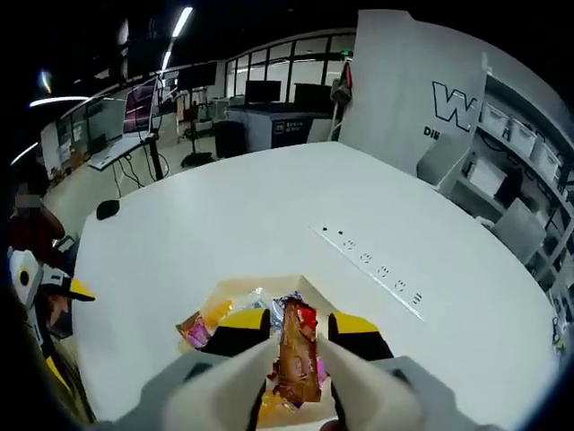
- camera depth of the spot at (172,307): 8.6 in.
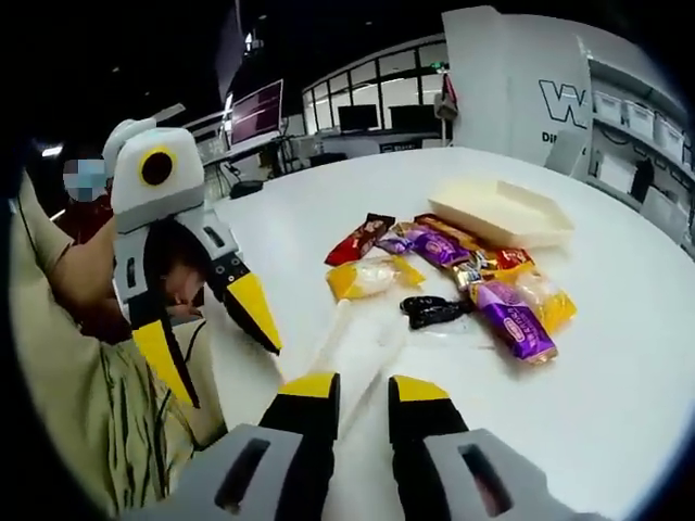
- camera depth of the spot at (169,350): 3.1 in.
